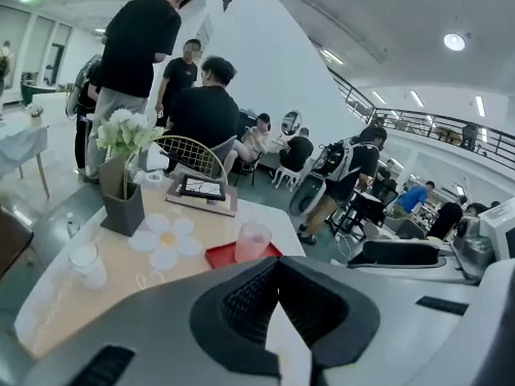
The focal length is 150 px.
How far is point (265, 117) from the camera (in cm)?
211.4
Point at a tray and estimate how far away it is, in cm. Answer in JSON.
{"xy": [219, 257], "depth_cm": 33.9}
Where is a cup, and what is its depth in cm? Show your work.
Location: (255, 236)
Opposite edges: (237, 239), (266, 246)
Size in the image = √((266 - 237)² + (246 - 239)²) = 30 px
True size ≈ 6.9 cm
Depth = focal length · true size / size in the image = 150 · 6.9 / 30 = 34.5 cm
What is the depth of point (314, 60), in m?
2.804
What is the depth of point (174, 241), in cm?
32.3
